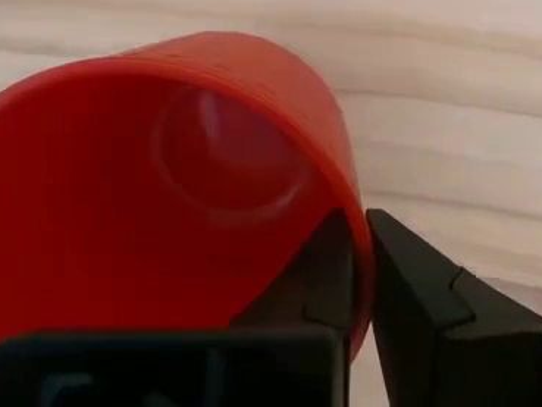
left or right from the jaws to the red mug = left
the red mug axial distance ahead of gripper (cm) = 5.0
